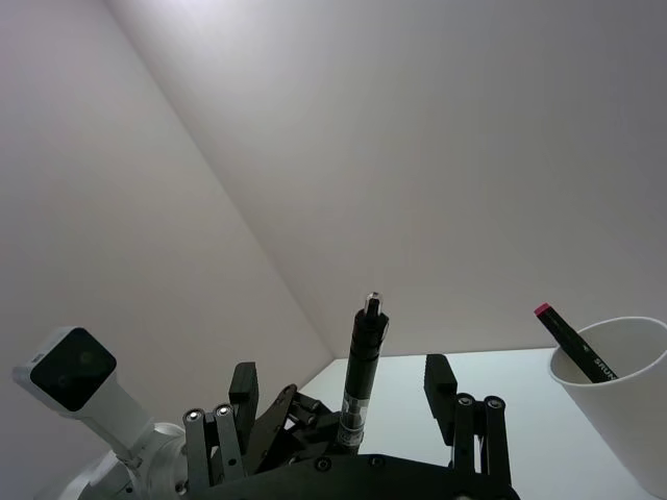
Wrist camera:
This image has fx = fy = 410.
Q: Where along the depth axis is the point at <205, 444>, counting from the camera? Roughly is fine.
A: ~14 cm
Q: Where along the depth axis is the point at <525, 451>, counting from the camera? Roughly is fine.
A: ~44 cm
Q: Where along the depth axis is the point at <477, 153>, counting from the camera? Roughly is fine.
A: ~51 cm
